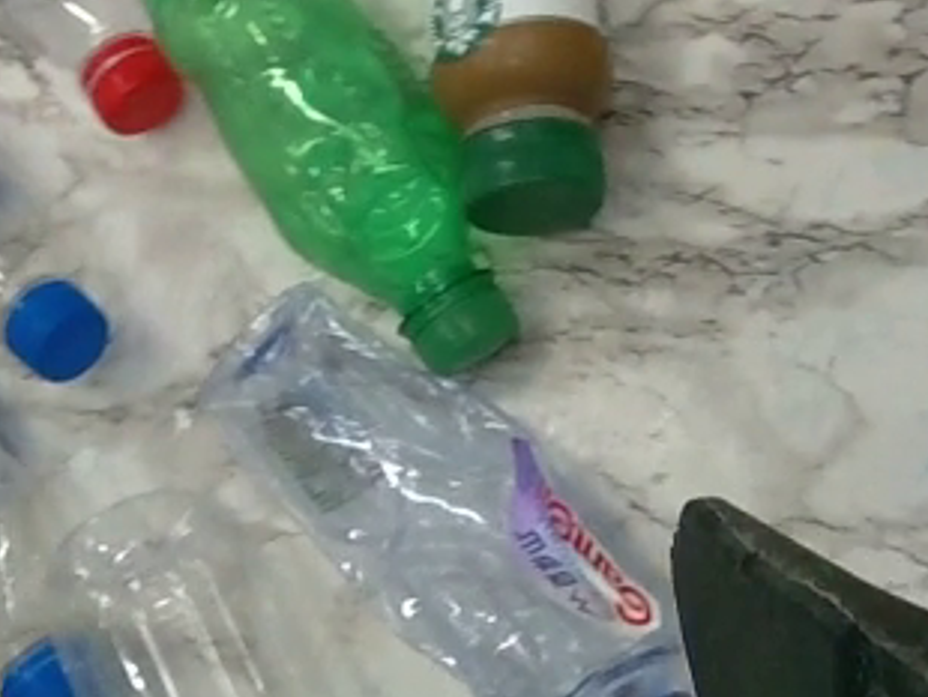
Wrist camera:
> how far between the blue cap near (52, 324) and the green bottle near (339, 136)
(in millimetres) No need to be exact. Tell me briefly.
Around 113 mm.
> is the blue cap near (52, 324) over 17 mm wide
yes
